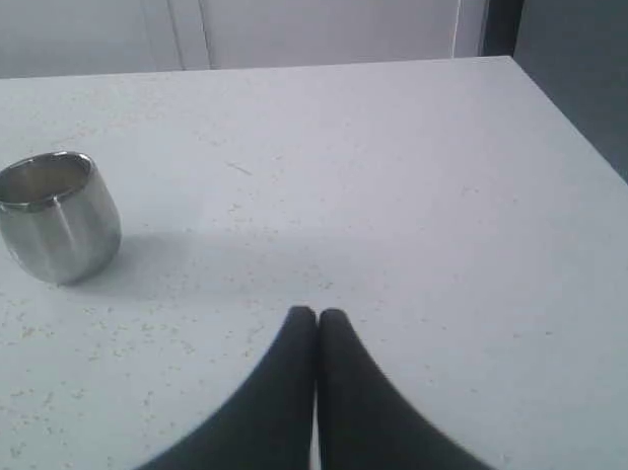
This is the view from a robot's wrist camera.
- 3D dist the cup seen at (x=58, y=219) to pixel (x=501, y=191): 35 cm.
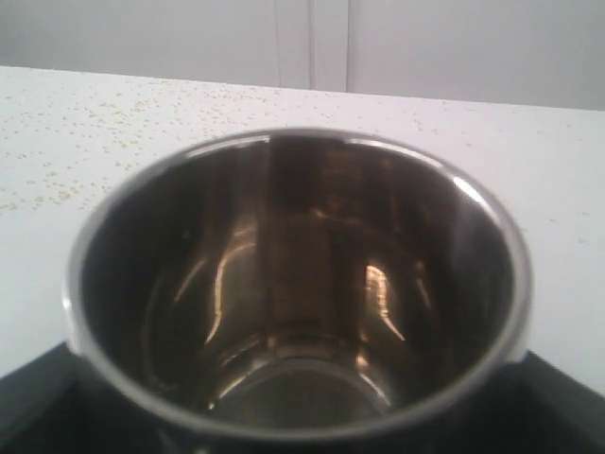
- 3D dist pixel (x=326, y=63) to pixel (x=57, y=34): 55 cm.
